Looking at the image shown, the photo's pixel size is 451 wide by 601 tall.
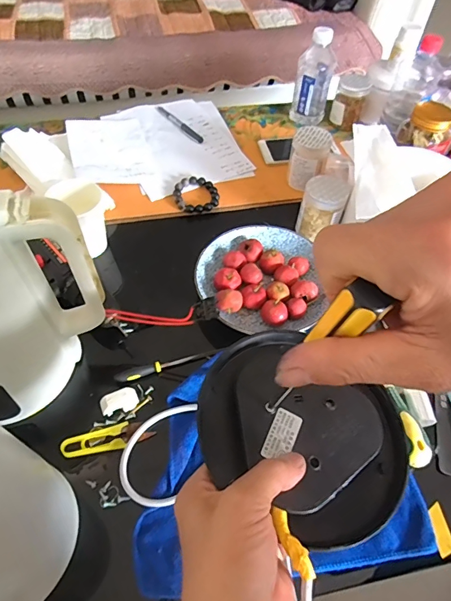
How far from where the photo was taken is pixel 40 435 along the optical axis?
0.48 metres

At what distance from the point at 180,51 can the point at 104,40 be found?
20.3 centimetres

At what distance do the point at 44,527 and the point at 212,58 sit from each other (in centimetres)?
121.6

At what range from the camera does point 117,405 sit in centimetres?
44.4

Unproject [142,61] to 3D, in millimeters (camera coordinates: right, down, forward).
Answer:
(-227, -657, 1138)

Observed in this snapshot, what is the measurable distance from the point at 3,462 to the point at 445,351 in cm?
26.5

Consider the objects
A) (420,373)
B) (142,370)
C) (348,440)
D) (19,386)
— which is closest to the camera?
(420,373)

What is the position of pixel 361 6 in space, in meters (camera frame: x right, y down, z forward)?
(0.400, -0.862, 1.215)

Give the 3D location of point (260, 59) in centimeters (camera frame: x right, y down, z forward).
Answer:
(10.1, -70.2, 120.4)

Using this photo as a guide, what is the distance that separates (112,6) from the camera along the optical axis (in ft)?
3.98

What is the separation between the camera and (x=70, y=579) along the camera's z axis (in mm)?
510

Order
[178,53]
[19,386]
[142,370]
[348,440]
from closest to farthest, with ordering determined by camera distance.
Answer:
1. [348,440]
2. [19,386]
3. [142,370]
4. [178,53]

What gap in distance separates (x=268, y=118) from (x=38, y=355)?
23.74 inches

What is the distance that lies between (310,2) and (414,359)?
1.40 meters

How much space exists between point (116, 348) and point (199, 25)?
106.2cm

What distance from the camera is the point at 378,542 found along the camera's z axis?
0.38 m

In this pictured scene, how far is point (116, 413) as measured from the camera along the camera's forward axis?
0.45 m

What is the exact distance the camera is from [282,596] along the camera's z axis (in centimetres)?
23.8

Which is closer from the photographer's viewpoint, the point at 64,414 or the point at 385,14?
the point at 64,414

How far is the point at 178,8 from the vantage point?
1.24 m

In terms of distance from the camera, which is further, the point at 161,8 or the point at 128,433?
the point at 161,8

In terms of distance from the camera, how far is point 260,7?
124.7 cm

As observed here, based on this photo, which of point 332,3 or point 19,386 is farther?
point 332,3
